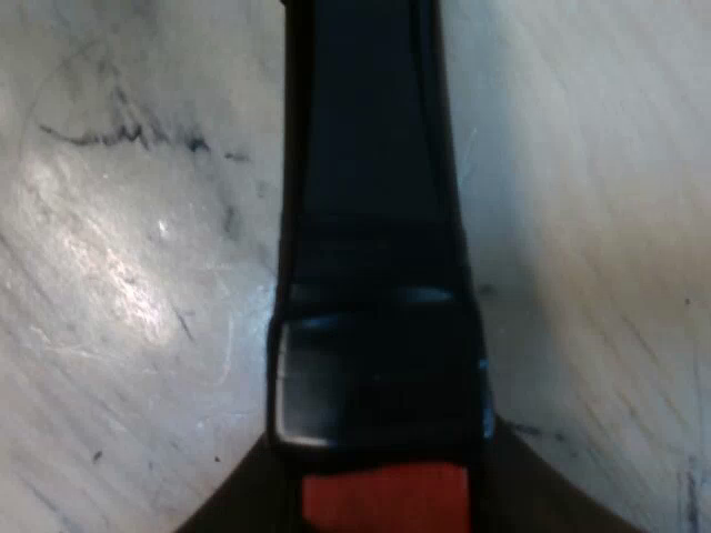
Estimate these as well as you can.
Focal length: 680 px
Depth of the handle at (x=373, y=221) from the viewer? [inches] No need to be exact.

approx. 3 inches

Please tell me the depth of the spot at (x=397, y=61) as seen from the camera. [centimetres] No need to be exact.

approx. 9 centimetres

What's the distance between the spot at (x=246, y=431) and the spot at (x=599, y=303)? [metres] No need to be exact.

approx. 0.07 metres

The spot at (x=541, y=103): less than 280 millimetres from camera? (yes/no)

yes

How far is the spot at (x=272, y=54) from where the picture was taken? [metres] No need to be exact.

approx. 0.13 metres

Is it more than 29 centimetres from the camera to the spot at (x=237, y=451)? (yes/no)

no

